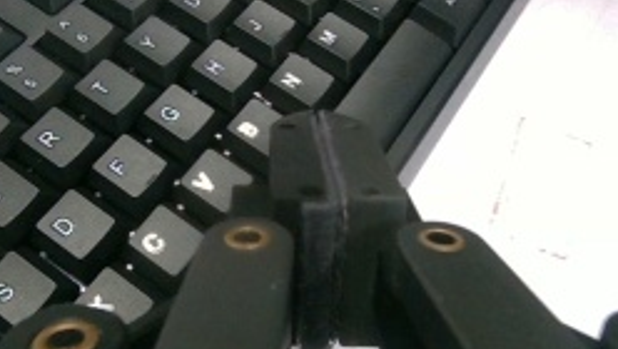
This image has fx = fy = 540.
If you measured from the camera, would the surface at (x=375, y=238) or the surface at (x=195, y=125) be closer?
surface at (x=375, y=238)
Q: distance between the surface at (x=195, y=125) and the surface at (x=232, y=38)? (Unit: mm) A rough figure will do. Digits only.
32
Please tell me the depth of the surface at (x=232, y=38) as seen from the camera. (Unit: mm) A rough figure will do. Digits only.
154
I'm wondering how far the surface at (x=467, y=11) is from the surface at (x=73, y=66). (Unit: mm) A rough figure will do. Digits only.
115
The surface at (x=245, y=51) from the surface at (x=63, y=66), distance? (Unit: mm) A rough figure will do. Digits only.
50
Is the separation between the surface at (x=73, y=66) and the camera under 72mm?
No.
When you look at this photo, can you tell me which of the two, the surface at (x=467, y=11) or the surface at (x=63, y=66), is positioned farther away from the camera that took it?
surface at (x=467, y=11)
